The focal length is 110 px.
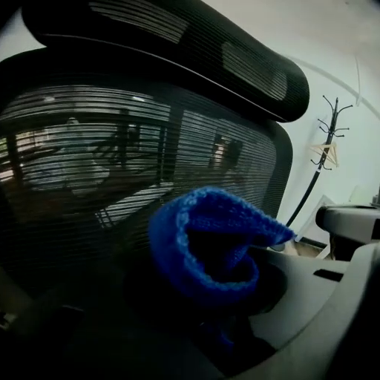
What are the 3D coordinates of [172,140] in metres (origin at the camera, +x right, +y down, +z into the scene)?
(-0.017, -0.047, 0.102)

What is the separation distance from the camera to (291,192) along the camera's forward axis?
100.3 cm

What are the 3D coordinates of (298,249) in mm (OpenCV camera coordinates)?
(1408, 814, 979)

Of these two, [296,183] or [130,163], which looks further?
[296,183]

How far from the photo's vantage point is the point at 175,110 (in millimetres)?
94

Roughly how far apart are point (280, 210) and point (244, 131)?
4.869 feet

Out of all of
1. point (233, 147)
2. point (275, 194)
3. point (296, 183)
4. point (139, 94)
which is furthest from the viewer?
point (296, 183)

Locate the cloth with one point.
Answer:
(205, 246)

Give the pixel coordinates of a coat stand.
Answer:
[330,133]

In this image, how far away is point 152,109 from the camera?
0.275 feet

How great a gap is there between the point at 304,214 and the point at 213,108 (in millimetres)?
1714

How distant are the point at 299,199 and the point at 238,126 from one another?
4.906 ft

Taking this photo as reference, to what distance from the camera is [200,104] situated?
0.102 m

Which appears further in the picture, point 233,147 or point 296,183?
point 296,183

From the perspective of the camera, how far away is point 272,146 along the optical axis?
18.4cm

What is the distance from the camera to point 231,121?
127mm

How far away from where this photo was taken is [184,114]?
99mm

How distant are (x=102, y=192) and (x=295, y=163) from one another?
58.32 inches

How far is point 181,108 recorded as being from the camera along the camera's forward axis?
0.313 ft
